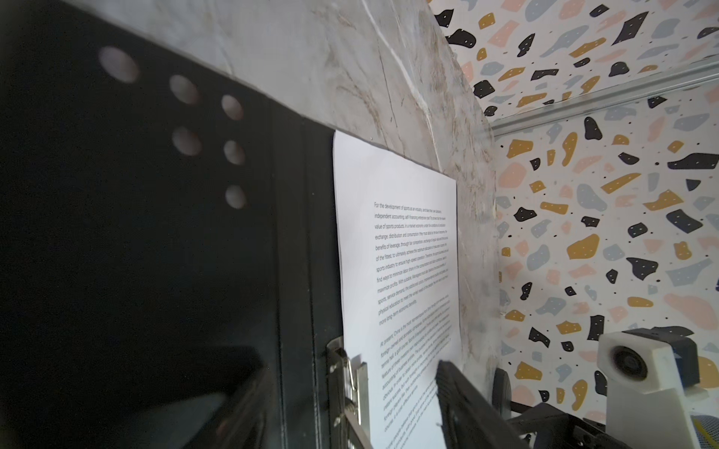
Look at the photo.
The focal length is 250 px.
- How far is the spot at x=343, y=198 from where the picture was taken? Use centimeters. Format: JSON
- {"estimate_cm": 13.7}
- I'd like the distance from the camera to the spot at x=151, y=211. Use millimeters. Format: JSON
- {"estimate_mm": 70}
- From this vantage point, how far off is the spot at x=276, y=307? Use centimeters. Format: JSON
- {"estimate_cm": 10.2}
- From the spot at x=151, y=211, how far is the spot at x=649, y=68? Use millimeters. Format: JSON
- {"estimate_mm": 733}
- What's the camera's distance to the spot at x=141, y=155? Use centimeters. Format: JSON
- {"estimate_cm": 6.9}
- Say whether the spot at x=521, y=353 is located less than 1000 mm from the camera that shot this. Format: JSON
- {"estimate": true}
